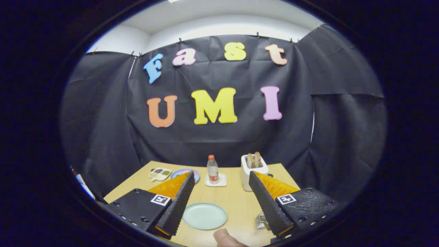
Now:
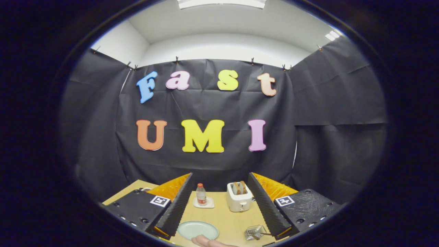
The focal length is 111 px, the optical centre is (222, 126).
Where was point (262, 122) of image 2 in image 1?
[276, 89]
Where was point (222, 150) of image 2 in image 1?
[235, 119]
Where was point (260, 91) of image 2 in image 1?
[270, 59]
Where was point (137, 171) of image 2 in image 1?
[151, 152]
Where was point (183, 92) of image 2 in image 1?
[191, 66]
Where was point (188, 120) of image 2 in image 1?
[198, 91]
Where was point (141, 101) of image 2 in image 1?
[150, 82]
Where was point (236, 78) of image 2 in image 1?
[244, 49]
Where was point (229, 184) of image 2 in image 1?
[243, 157]
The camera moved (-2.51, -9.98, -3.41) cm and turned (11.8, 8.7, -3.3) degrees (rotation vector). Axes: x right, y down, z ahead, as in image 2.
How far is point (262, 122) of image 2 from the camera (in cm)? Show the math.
In image 1: (276, 89)
Lens distortion: too large to triangulate
Depth ≈ 90.7 cm
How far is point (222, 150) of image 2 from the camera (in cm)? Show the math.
In image 1: (235, 119)
Lens distortion: too large to triangulate
Depth ≈ 87.6 cm
